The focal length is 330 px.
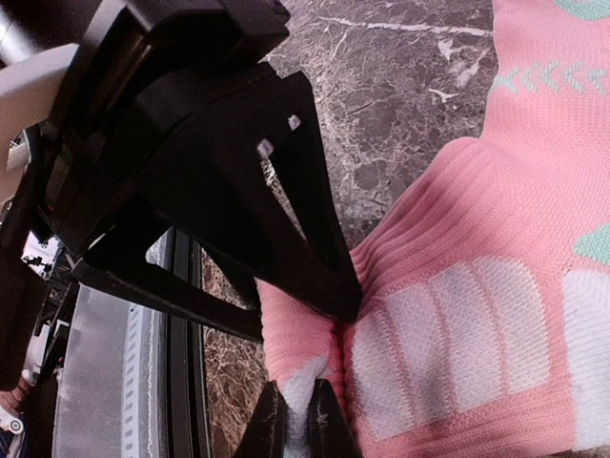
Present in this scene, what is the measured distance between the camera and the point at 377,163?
0.14 m

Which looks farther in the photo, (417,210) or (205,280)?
(205,280)

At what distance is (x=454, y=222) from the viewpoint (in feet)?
0.28

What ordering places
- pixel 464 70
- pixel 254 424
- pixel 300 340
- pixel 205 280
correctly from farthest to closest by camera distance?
1. pixel 205 280
2. pixel 464 70
3. pixel 300 340
4. pixel 254 424

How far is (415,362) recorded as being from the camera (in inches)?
3.14

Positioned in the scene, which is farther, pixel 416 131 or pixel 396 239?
pixel 416 131

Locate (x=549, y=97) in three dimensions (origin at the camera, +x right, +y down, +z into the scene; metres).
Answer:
(0.084, -0.044, 0.080)

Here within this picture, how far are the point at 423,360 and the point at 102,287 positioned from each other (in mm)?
98

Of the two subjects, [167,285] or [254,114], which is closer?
[254,114]

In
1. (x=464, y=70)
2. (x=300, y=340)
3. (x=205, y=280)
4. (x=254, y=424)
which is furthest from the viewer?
(x=205, y=280)

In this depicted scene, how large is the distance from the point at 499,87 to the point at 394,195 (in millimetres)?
61

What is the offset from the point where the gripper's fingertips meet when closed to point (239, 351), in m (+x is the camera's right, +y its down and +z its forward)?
(-0.028, 0.008, 0.059)

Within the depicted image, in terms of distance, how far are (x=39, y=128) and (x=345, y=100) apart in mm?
160

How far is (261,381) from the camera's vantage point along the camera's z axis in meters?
0.13

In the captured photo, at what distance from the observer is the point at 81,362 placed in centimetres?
37.4

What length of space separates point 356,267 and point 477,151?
0.179 feet

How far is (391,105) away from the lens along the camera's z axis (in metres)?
0.15

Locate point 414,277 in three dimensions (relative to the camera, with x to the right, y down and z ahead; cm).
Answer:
(3.4, 1.4, 9.0)

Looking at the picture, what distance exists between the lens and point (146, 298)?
0.09 metres

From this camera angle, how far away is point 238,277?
126 mm

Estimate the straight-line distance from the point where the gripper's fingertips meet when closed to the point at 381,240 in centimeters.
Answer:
5.7

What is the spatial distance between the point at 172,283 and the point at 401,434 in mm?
82

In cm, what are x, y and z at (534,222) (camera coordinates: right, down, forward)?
(6.1, -0.2, 6.9)

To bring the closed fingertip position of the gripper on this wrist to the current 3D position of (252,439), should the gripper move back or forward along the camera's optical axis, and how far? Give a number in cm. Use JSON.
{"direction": "back", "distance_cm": 3.1}

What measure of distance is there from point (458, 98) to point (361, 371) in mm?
115

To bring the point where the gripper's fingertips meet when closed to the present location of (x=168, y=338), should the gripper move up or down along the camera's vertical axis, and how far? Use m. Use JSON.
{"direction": "down", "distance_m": 0.026}

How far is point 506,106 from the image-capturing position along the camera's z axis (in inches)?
3.61
